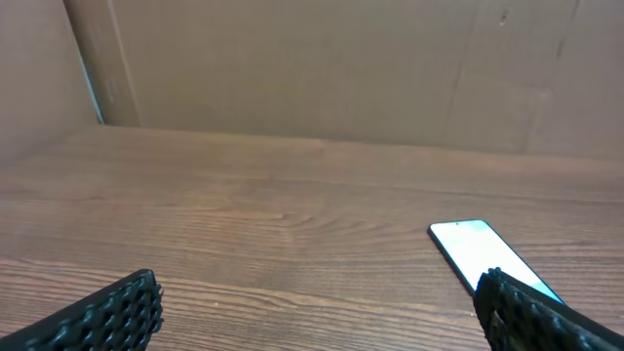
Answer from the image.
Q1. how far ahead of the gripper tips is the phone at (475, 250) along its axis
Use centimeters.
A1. 20.1cm

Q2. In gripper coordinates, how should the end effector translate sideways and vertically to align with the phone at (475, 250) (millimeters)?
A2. Right: 176mm, down: 150mm

